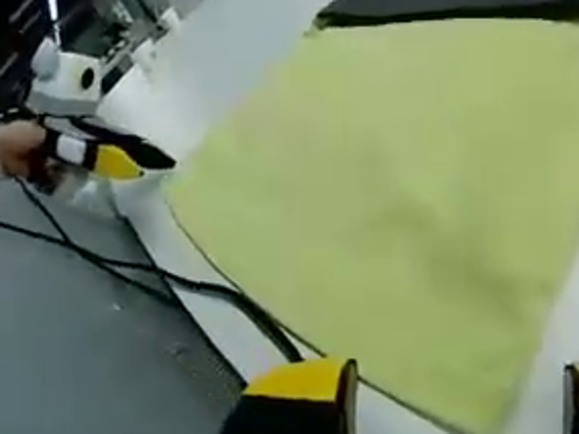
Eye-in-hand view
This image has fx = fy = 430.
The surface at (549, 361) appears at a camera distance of 109 millimeters.
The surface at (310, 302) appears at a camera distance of 191 millimeters.
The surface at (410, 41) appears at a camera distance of 283 millimeters.
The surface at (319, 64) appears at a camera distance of 355 millimeters.
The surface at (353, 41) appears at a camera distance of 343 millimeters.
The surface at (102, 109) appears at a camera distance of 1175 millimeters.
